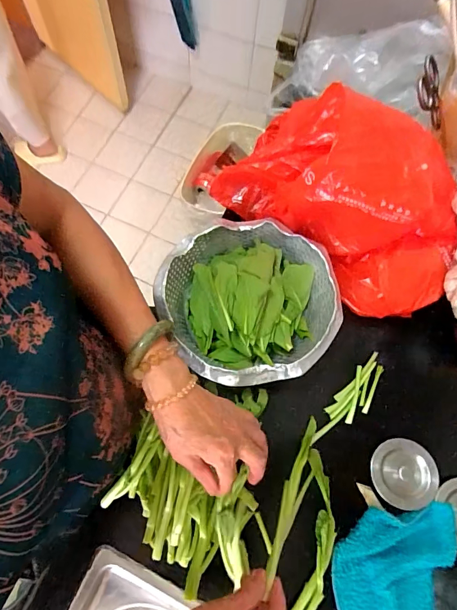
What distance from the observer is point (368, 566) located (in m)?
0.486

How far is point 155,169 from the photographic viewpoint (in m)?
1.701

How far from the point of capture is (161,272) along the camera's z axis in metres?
0.519

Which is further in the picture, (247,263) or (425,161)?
(247,263)

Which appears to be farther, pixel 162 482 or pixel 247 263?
pixel 247 263

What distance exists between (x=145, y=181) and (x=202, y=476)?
5.081 ft

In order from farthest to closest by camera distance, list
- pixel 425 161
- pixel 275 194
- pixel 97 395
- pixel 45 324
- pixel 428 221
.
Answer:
1. pixel 275 194
2. pixel 428 221
3. pixel 425 161
4. pixel 97 395
5. pixel 45 324

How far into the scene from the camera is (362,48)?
597 mm

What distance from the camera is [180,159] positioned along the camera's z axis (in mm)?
1803

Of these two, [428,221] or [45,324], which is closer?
[45,324]

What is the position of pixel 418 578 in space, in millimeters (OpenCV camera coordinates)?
(232, 343, 484)

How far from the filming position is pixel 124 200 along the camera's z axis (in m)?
1.710

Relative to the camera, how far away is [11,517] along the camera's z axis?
0.651ft

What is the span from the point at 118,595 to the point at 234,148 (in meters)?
0.851

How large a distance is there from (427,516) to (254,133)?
82.3cm

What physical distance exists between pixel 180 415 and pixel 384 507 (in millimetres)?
336

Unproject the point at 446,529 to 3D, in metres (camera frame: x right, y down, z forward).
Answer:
(0.274, 0.289, 0.503)

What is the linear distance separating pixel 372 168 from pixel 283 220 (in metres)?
0.145

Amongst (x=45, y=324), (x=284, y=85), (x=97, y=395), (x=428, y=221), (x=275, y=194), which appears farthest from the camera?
(x=284, y=85)

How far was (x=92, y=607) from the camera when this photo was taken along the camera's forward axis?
1.560 feet

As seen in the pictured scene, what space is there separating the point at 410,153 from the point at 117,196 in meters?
1.528

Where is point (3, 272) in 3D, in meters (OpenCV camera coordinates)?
(-0.139, -0.019, 0.217)

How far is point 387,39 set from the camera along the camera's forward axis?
0.611 m
